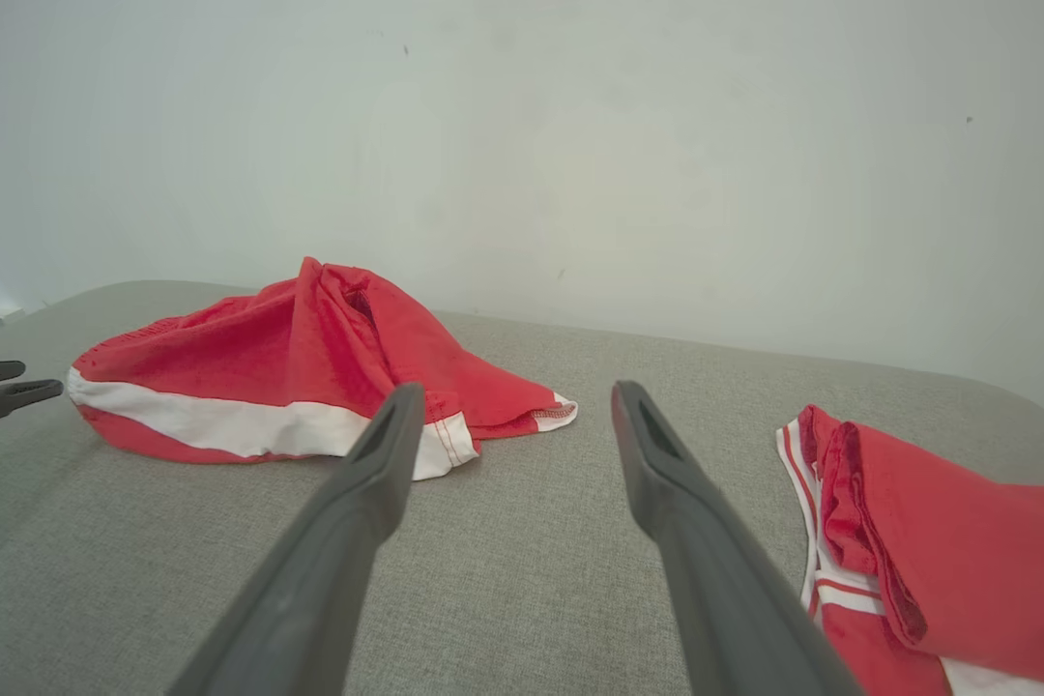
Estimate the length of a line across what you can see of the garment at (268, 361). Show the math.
Physical size ~ 28.9 cm
Edge pixels: (91, 348), (529, 381)
Apparent size = sqrt((529 - 91)**2 + (381 - 348)**2) = 439 px
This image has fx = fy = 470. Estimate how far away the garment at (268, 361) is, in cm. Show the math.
Depth = focal length * physical size / apparent size = 470 * 28.9 / 439 = 30.9 cm
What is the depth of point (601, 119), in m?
0.497
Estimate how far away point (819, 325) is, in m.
0.551
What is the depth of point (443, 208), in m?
0.589
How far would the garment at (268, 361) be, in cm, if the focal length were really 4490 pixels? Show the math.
Depth = focal length * physical size / apparent size = 4490 * 28.9 / 439 = 295.6 cm
